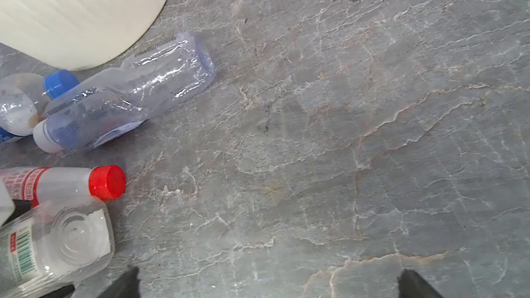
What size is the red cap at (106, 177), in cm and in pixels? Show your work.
Real size ≈ 3.1 cm
Edges: (105, 165), (109, 200)
Apparent size = √((109 − 105)² + (200 − 165)²) = 35 px
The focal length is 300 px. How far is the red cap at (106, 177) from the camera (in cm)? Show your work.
Depth = focal length × real size ÷ apparent size = 300 × 3.1 ÷ 35 = 26.6 cm
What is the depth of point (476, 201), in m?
0.209
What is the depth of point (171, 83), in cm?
26.4
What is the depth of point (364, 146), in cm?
24.2
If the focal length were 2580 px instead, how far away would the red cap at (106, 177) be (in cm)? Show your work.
Depth = focal length × real size ÷ apparent size = 2580 × 3.1 ÷ 35 = 228.5 cm
